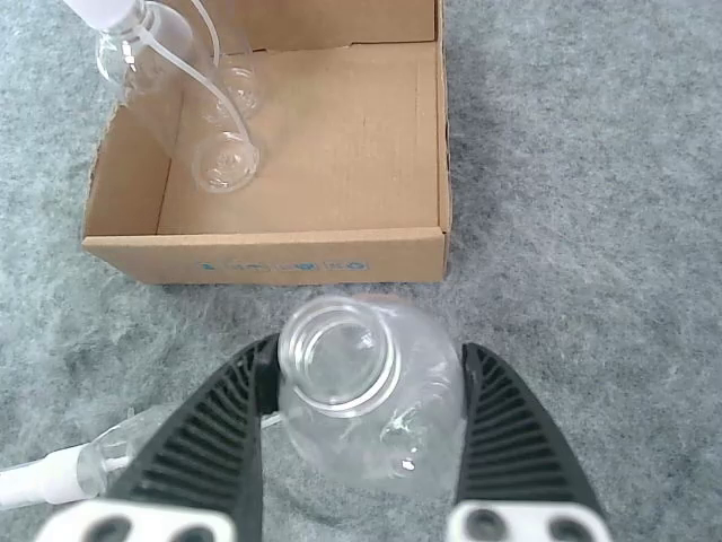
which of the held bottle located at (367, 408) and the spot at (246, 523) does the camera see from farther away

My answer is the held bottle located at (367, 408).

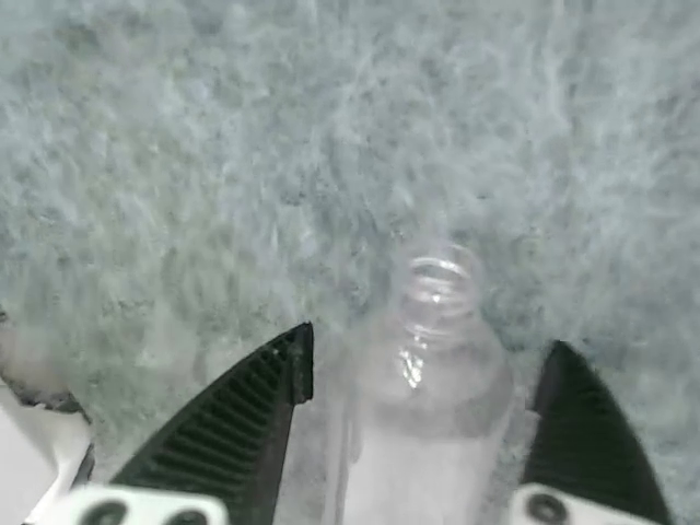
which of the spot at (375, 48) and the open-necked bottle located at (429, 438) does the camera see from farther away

My answer is the open-necked bottle located at (429, 438).

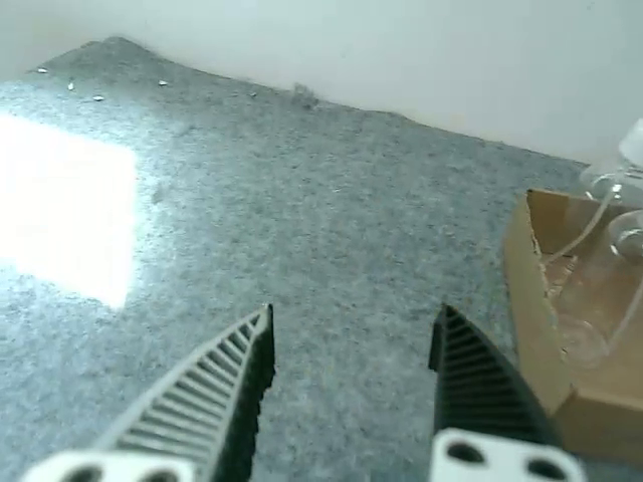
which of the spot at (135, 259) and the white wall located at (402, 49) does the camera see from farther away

My answer is the white wall located at (402, 49).

